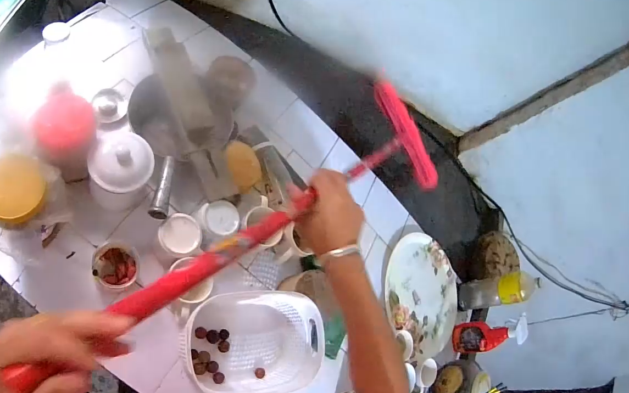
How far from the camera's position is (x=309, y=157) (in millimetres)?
806

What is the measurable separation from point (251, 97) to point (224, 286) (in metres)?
0.43

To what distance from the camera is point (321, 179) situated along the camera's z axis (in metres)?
0.43

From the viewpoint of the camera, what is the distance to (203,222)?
51.6 centimetres

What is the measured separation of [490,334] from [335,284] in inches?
28.19

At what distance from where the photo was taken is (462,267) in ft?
3.40

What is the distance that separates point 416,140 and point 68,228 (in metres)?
0.86

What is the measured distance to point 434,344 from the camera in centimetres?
84.6

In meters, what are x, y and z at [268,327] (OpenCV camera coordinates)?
(-0.079, 0.243, 0.593)

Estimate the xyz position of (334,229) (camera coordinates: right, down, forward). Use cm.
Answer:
(2.4, 3.9, 39.9)

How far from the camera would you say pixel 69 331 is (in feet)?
0.49

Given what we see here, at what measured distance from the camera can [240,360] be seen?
1.752 feet

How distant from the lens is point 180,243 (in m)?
0.48

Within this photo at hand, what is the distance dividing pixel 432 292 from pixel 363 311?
2.057ft

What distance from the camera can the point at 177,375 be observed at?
1.537 ft

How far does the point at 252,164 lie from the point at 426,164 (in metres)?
0.54

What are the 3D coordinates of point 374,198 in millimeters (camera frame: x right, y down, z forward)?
(160, 2, 898)
